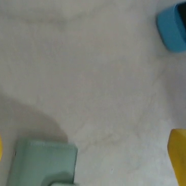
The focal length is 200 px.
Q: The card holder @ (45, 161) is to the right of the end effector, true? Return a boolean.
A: false
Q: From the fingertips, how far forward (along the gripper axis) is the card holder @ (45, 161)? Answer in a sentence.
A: Counting only the direction the gripper points, the card holder @ (45, 161) is ahead of the jaw tips by 3.3 inches.
